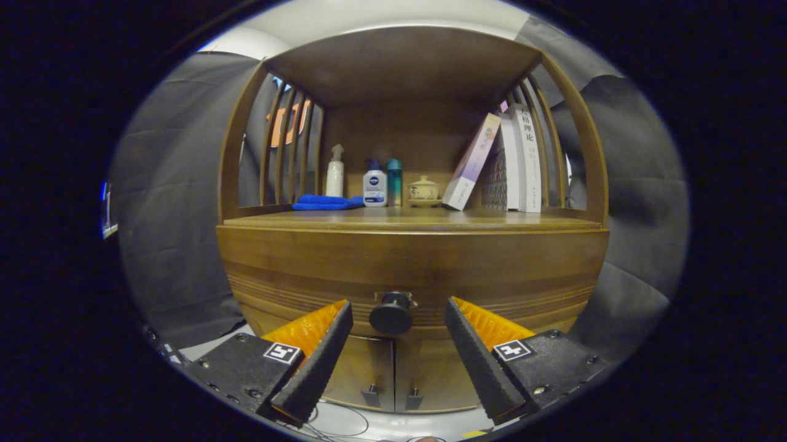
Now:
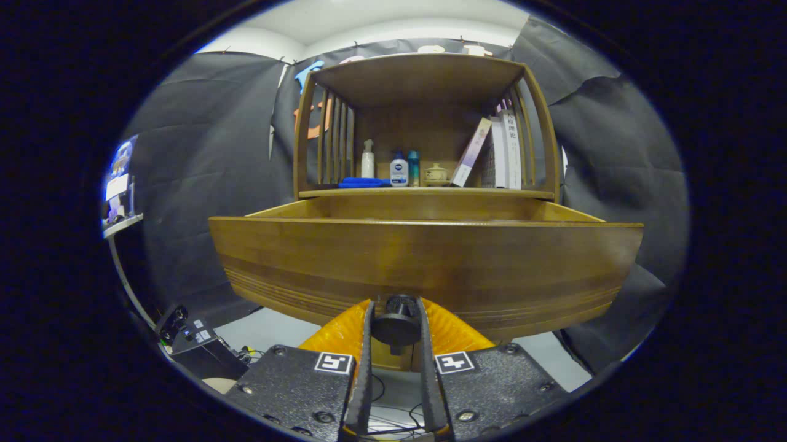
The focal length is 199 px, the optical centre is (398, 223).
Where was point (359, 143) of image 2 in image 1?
[326, 150]
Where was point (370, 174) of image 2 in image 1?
[337, 190]
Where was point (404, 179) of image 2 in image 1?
[382, 197]
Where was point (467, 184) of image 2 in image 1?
[467, 205]
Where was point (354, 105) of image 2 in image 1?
[322, 102]
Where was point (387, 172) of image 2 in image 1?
[359, 188]
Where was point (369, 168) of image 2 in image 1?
[337, 182]
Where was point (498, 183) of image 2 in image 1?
[510, 203]
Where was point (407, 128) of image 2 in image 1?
[387, 130]
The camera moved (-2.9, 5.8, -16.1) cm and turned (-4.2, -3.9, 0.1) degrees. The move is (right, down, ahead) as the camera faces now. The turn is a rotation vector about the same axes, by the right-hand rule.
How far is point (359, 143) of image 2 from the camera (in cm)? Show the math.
In image 1: (326, 150)
Lens distortion: too large to triangulate
Depth ~ 67.7 cm
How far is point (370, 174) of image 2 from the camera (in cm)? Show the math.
In image 1: (337, 190)
Lens distortion: too large to triangulate
Depth ~ 65.0 cm
